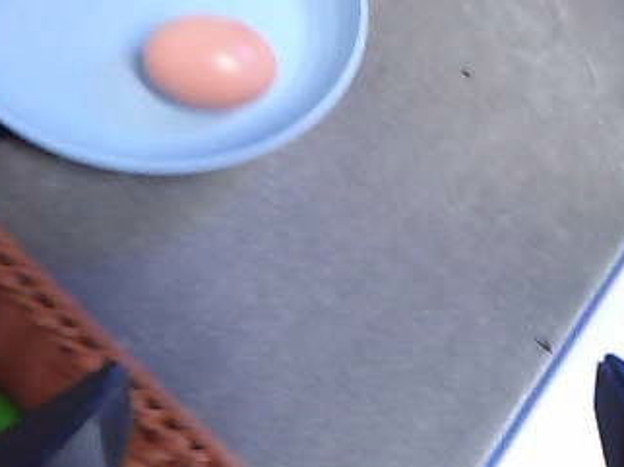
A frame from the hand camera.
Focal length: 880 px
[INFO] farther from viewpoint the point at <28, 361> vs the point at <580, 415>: The point at <580, 415>.
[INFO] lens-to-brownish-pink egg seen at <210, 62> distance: 44 cm.
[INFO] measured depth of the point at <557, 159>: 50 cm.
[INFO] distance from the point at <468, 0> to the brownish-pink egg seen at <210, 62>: 19 cm.
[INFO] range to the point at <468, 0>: 53 cm.
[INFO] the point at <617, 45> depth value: 54 cm.
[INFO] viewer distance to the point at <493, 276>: 46 cm.
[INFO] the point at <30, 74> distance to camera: 45 cm.
